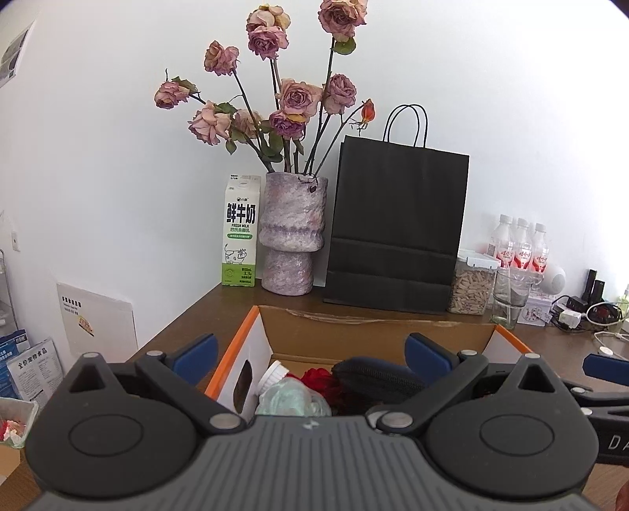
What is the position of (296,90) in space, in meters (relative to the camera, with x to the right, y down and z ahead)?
(-0.024, -0.271, 0.404)

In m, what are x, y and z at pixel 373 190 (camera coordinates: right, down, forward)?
(0.115, -0.138, 0.536)

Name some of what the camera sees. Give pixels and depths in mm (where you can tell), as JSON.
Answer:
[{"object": "black paper bag", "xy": [396, 232], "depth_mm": 543}, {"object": "white-capped bottle", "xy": [271, 375]}, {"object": "milk carton", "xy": [241, 232], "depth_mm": 589}, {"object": "open cardboard box", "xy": [353, 334], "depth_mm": 351}, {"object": "dark zip pouch", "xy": [377, 373], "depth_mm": 193}]

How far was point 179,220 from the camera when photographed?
2.293ft

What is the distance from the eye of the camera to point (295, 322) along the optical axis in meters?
0.349

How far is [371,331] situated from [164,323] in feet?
2.197

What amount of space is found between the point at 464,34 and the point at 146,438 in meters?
0.887

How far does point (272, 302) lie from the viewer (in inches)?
21.74

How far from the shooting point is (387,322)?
13.63 inches

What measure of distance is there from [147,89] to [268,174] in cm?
50.0

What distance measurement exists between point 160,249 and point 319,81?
0.587m

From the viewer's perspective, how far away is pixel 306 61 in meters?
0.577

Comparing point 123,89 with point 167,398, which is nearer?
point 167,398

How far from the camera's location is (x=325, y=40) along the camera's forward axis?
559 millimetres

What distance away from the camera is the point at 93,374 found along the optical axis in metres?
0.072

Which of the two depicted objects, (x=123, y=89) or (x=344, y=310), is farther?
(x=123, y=89)

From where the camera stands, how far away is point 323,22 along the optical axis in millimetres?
317

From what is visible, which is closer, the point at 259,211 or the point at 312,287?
the point at 259,211
